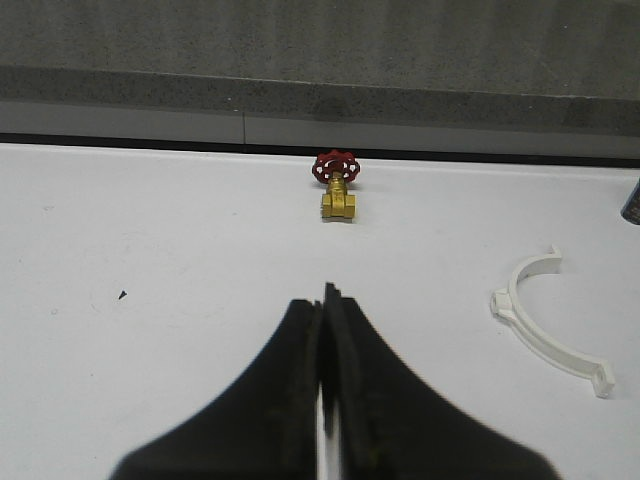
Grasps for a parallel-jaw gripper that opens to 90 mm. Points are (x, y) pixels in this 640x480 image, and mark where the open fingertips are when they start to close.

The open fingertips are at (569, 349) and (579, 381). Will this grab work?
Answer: Yes

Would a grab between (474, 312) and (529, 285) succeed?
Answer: No

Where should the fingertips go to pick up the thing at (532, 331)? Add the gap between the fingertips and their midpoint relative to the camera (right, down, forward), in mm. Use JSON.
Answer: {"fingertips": [[468, 310], [543, 316]], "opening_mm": 63, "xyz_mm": [157, 81, 419]}

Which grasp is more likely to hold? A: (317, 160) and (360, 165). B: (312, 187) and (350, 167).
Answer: B

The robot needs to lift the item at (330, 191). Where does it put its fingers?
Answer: [[316, 188], [357, 192]]

